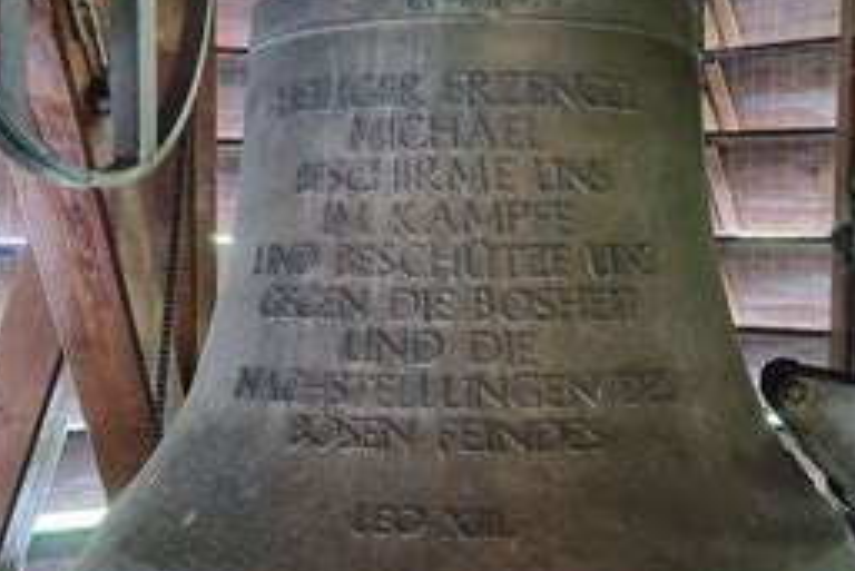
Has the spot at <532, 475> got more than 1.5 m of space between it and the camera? Yes.
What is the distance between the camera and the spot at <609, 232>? 2.03 m.
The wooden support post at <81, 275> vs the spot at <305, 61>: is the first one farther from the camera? Yes.
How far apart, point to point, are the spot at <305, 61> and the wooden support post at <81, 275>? 1.13 m.
